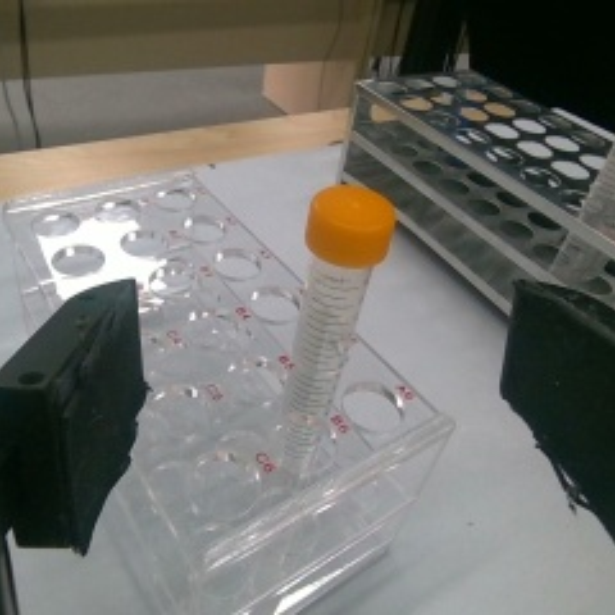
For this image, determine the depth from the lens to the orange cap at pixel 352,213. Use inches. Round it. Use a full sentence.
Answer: Looking through the camera, the orange cap at pixel 352,213 is about 5 in away.
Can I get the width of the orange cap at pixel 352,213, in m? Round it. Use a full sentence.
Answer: Side to side, the width of the orange cap at pixel 352,213 is about 0.02 m.
